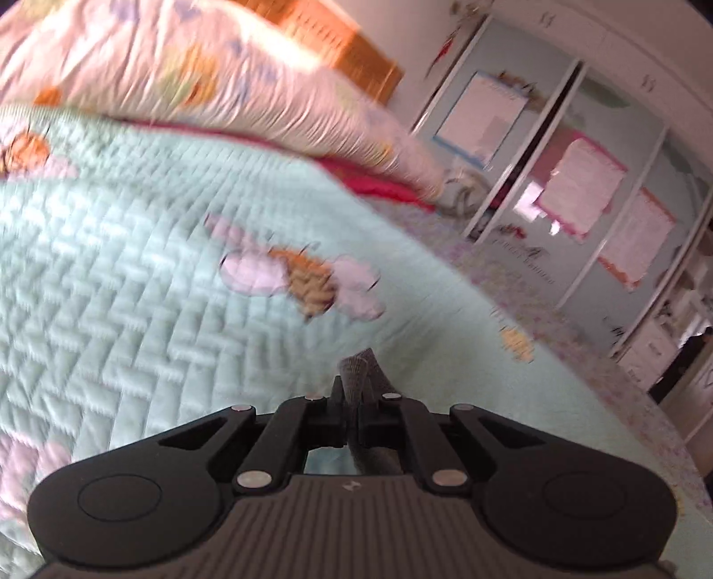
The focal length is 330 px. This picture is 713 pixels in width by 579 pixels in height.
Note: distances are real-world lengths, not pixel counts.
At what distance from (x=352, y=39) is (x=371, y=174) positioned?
1.717 ft

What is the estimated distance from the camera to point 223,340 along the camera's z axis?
0.18m

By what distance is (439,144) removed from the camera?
1.99 m

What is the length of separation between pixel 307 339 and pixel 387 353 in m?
0.07

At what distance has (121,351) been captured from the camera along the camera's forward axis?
0.448 feet

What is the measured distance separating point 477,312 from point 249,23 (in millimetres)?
546

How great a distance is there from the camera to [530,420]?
0.30 meters

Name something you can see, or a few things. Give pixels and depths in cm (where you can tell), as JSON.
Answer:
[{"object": "red pillow", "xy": [379, 187], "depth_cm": 88.8}, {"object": "sleeve cuff", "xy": [359, 374]}, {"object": "rolled floral duvet", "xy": [214, 80], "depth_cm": 34.0}]

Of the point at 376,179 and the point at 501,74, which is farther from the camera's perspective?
the point at 501,74

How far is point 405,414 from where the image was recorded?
0.09 m

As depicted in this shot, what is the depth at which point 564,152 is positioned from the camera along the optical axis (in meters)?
1.62

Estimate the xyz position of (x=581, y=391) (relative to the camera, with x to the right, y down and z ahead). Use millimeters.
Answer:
(399, 157, 463)

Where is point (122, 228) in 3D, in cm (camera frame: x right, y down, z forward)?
(-17.1, -5.4, 20.1)

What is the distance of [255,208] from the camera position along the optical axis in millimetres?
347

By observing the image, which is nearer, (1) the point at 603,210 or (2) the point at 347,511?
(2) the point at 347,511

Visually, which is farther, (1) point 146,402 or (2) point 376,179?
(2) point 376,179

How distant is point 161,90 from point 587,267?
87.30 inches

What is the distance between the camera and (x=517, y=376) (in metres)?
0.37
